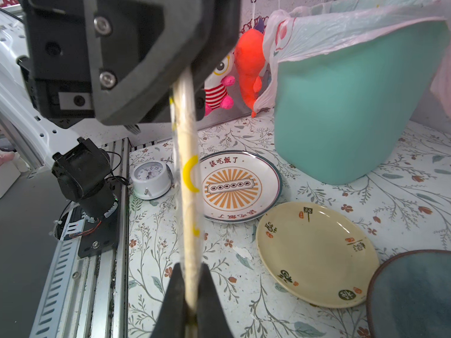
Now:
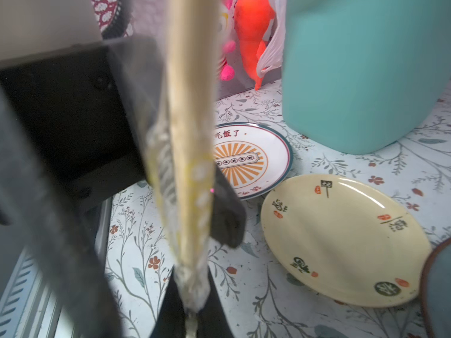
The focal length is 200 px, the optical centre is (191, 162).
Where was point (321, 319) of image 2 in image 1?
[299, 317]
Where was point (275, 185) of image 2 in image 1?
[268, 209]
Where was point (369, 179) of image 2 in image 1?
[342, 207]
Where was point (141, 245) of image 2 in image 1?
[158, 258]
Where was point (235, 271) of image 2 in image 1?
[235, 280]
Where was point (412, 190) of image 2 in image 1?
[373, 218]
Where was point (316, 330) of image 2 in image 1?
[295, 325]
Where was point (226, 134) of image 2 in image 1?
[226, 160]
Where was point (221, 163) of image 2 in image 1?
[223, 187]
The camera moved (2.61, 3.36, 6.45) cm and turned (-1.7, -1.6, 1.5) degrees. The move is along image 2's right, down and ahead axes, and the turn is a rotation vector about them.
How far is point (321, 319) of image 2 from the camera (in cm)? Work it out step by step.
In image 1: (299, 317)
Lens distortion: small, but non-square pixels can throw off triangulation
Estimated depth ≈ 18.0 cm
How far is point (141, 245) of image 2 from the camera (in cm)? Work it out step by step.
In image 1: (158, 258)
Lens distortion: small, but non-square pixels can throw off triangulation
Estimated depth ≈ 27.8 cm
